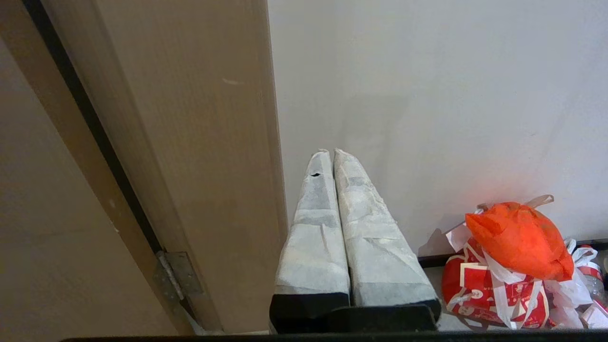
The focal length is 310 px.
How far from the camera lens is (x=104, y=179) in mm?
468

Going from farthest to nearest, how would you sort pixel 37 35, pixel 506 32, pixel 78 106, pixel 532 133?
pixel 532 133 > pixel 506 32 > pixel 78 106 > pixel 37 35

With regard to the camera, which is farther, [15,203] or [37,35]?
[15,203]

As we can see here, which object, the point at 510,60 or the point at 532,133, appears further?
the point at 532,133

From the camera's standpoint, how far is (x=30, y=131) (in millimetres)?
380

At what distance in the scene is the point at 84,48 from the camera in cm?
39.2

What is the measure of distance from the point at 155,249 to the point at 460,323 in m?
0.792

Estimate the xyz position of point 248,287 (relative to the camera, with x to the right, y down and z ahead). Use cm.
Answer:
(-12.7, 25.4, 70.4)

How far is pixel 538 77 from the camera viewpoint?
0.621 m

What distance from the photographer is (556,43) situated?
0.584 meters

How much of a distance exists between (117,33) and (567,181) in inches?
40.82

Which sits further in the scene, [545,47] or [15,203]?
[545,47]

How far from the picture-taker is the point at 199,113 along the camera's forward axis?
439mm

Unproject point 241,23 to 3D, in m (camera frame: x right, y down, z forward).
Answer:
(-0.076, -0.184, 0.371)

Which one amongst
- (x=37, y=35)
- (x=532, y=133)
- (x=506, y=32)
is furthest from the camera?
(x=532, y=133)

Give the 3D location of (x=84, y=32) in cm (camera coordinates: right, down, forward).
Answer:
(-27.0, -17.7, 37.9)

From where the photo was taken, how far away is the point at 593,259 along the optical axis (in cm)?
91.3

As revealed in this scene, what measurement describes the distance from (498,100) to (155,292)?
0.795 m

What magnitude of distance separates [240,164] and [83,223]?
0.257m

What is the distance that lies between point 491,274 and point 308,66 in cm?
61.8

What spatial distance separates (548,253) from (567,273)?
0.093 metres

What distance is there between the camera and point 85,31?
1.239ft

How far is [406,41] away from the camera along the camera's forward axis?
556 mm
